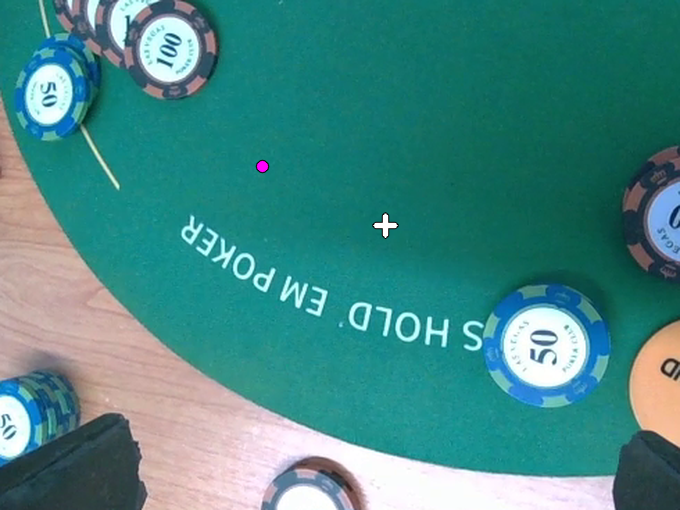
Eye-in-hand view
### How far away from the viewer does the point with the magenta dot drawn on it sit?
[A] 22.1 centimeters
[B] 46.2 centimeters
A

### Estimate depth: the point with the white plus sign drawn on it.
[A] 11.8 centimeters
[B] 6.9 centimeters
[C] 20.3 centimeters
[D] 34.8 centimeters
C

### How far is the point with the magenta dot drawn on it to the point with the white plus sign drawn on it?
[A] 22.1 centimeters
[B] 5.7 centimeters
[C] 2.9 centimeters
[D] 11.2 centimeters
B

